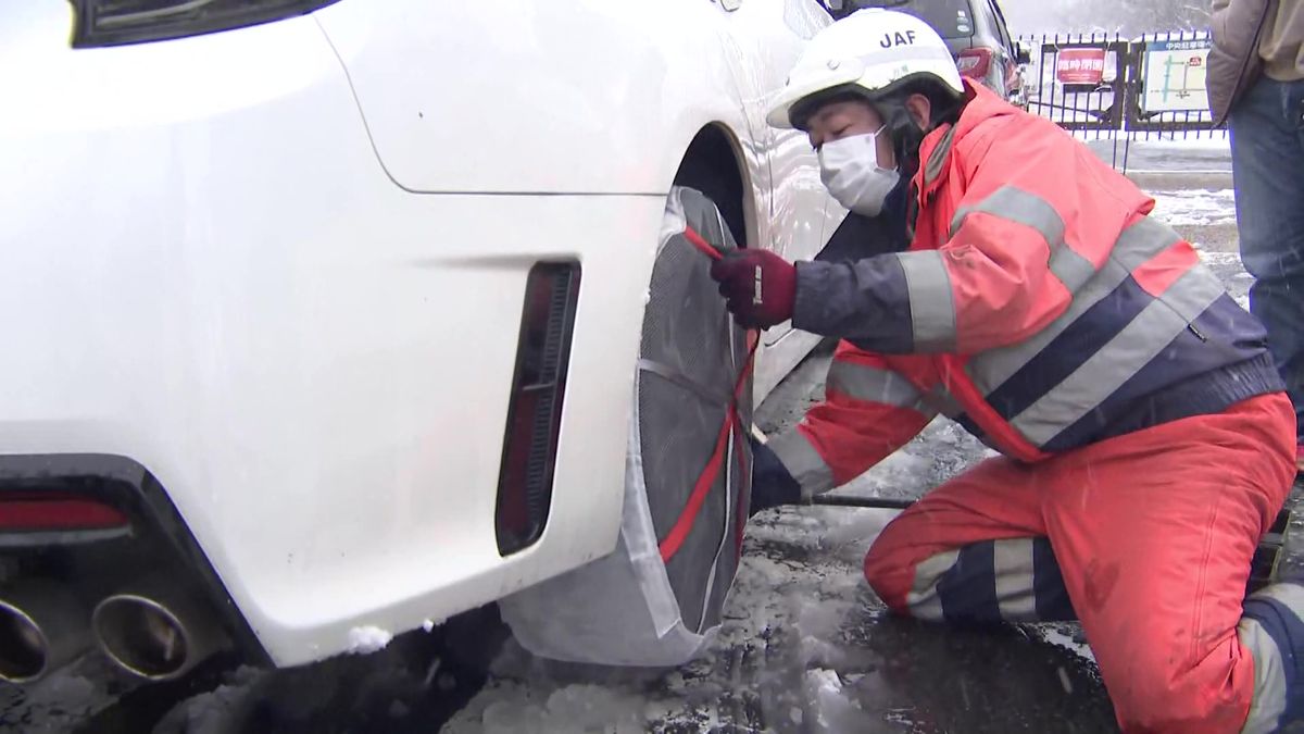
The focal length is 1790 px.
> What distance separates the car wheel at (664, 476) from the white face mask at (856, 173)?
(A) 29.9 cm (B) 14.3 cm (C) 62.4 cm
(C) 62.4 cm
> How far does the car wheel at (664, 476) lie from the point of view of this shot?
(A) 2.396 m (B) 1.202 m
(A) 2.396 m
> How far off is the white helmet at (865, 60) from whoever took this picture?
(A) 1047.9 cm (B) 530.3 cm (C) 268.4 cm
(C) 268.4 cm
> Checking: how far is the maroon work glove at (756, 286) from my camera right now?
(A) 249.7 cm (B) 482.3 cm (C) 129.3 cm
(A) 249.7 cm
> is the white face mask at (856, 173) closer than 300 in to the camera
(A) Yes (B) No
(A) Yes
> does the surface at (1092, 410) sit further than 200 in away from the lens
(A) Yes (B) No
(B) No
